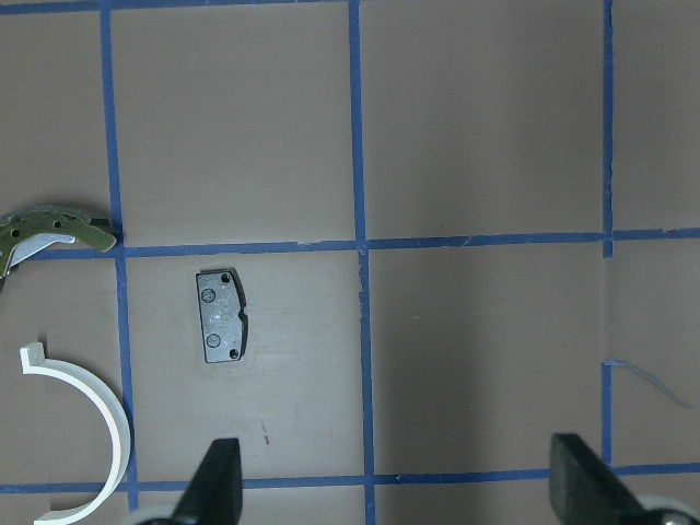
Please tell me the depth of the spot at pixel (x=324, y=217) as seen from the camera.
The spot at pixel (x=324, y=217) sits about 499 millimetres away.

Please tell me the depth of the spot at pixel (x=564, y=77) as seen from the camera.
The spot at pixel (x=564, y=77) sits about 490 millimetres away.

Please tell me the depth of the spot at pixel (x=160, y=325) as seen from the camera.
The spot at pixel (x=160, y=325) sits about 506 millimetres away.

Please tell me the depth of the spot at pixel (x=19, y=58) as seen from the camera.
The spot at pixel (x=19, y=58) sits about 488 millimetres away.

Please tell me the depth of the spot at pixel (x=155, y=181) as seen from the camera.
The spot at pixel (x=155, y=181) sits about 497 millimetres away.

